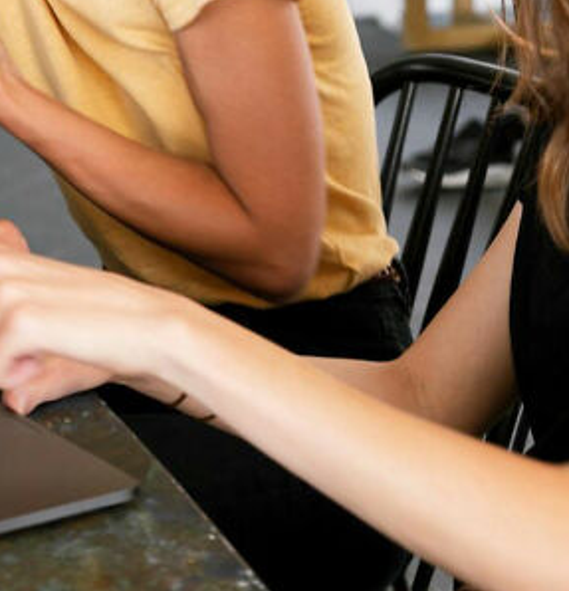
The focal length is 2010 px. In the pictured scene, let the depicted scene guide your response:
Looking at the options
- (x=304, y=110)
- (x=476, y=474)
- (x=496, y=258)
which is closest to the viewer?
(x=476, y=474)

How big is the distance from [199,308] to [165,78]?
79 centimetres

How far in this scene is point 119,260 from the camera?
6.22 feet

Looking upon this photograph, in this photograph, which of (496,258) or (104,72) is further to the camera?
(104,72)

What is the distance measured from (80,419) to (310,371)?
0.91 ft

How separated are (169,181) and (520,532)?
0.79 metres

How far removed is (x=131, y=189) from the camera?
1.70 metres

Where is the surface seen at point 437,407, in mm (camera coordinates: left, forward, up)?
(-106, 1408, -78)

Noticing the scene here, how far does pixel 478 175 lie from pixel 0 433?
0.60 metres

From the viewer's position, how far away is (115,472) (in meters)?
1.15

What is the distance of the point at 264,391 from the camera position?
102 centimetres

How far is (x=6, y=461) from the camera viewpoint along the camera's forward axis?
3.84ft

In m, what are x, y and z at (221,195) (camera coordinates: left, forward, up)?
(0.05, 1.72, 0.09)

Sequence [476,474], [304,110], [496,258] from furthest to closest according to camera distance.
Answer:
[304,110], [496,258], [476,474]

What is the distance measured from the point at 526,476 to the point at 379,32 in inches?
242

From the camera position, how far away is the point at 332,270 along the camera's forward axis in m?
1.84

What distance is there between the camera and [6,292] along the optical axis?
1.03m

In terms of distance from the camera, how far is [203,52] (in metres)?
1.70

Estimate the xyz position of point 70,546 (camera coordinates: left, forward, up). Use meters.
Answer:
(0.11, 1.06, -0.13)

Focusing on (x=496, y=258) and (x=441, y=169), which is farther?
(x=441, y=169)

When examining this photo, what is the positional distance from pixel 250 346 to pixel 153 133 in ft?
2.74

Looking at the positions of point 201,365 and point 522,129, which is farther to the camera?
point 522,129

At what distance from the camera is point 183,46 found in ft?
5.63
